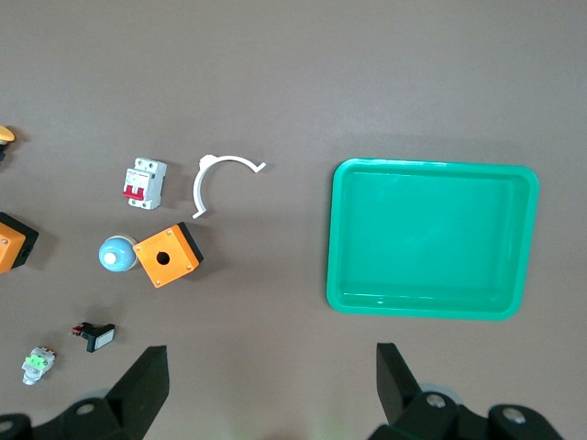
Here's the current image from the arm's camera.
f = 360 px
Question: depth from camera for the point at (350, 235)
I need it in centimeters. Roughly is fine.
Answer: 61 cm.

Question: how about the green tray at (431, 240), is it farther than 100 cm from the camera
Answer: No.

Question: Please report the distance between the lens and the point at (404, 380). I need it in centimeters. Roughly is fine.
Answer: 12 cm.

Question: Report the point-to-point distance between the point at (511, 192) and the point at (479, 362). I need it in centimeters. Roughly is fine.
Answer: 31 cm.

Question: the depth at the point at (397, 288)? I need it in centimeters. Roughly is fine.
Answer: 63 cm.

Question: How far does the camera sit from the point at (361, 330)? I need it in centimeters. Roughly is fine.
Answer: 64 cm.

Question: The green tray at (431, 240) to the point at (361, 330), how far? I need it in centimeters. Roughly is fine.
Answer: 20 cm.

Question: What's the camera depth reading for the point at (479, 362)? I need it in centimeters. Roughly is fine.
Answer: 65 cm.

